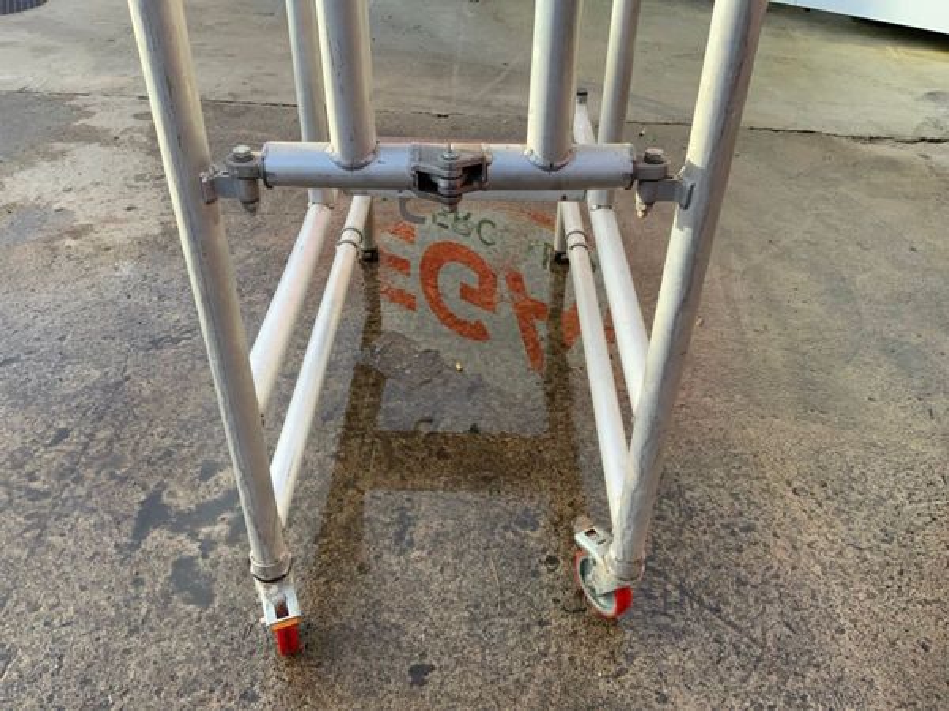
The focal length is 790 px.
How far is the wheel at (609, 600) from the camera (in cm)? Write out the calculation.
Edge pixels: (573, 559), (630, 606)
Actual size ~ 13.5 cm
Size in pixels = sqrt((630 - 573)**2 + (606 - 559)**2) = 74 px
Distance from the camera = focal length * actual size / size in pixels = 790 * 13.5 / 74 = 144.1 cm
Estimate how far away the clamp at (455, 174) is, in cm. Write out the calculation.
Edge pixels: (411, 174), (487, 174)
Actual size ~ 8.7 cm
Size in pixels = 487 - 411 = 76 px
Distance from the camera = focal length * actual size / size in pixels = 790 * 8.7 / 76 = 90.4 cm
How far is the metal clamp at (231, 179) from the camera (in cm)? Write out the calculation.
Edge pixels: (246, 145), (246, 211)
Actual size ~ 7.6 cm
Size in pixels = 211 - 145 = 66 px
Distance from the camera = focal length * actual size / size in pixels = 790 * 7.6 / 66 = 91.0 cm
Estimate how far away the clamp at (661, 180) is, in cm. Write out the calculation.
Edge pixels: (646, 148), (646, 216)
Actual size ~ 7.9 cm
Size in pixels = 216 - 148 = 68 px
Distance from the camera = focal length * actual size / size in pixels = 790 * 7.9 / 68 = 91.8 cm
